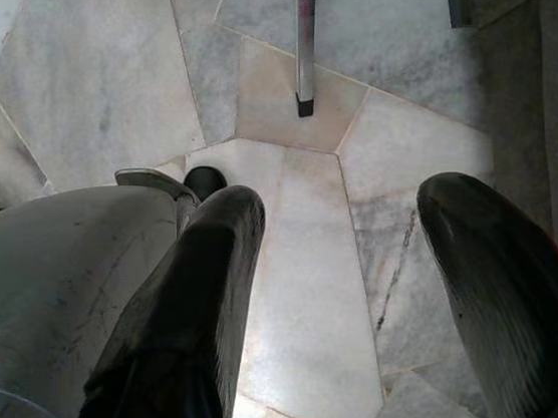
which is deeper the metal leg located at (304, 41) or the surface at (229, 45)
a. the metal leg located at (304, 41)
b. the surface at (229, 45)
b
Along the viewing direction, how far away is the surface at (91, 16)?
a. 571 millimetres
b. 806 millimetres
a
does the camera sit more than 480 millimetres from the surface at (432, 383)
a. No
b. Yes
b
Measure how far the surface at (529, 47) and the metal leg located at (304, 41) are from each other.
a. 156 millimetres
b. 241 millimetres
b
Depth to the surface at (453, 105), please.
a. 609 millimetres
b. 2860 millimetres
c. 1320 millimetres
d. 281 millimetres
a
